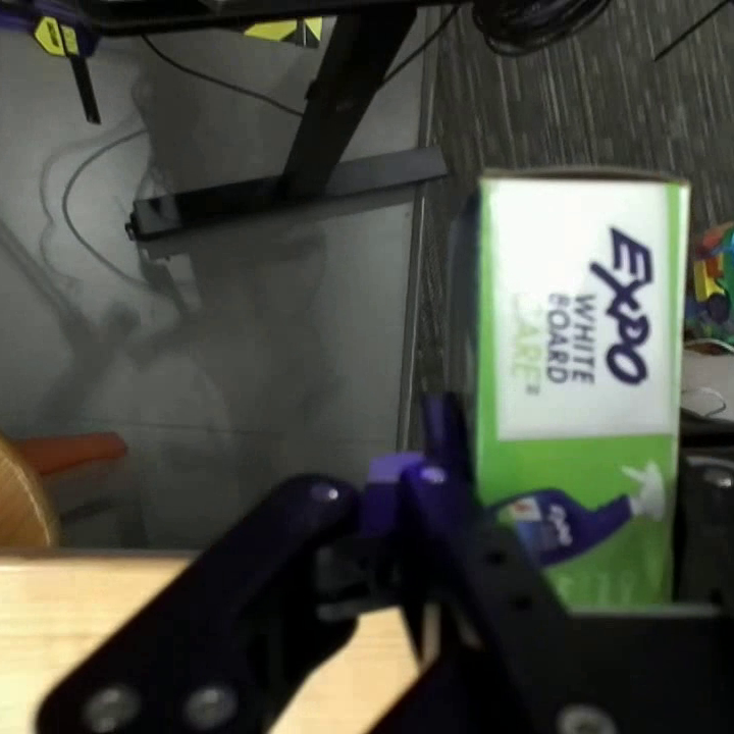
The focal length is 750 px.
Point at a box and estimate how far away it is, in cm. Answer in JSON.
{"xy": [567, 360], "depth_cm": 12.9}
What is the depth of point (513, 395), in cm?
12.9
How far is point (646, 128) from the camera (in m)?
1.74
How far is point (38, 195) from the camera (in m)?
1.36
